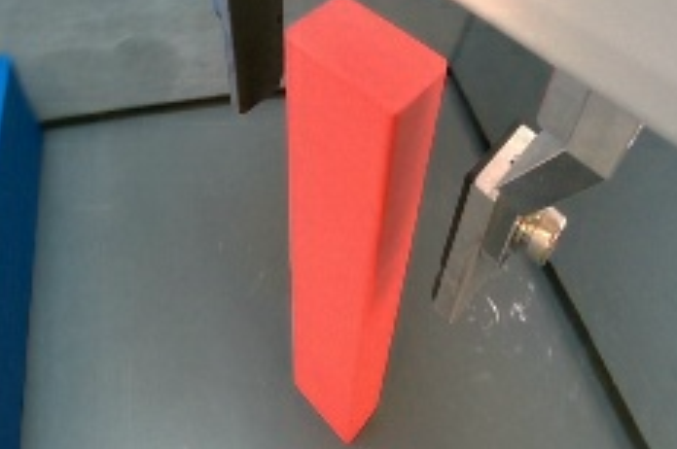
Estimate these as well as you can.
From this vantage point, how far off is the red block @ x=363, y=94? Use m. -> Roughly 0.116m from the viewpoint.
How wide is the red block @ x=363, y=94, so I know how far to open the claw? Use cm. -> Approximately 4.5cm.
